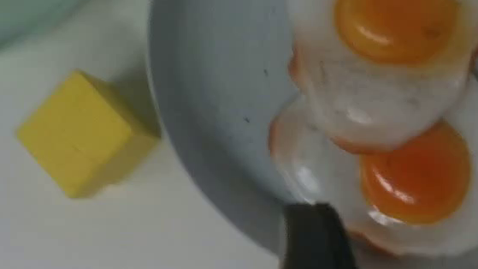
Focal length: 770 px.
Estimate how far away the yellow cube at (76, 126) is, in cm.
29.7
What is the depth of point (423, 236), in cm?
27.1
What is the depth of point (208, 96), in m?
0.306
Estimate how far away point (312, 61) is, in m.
0.279
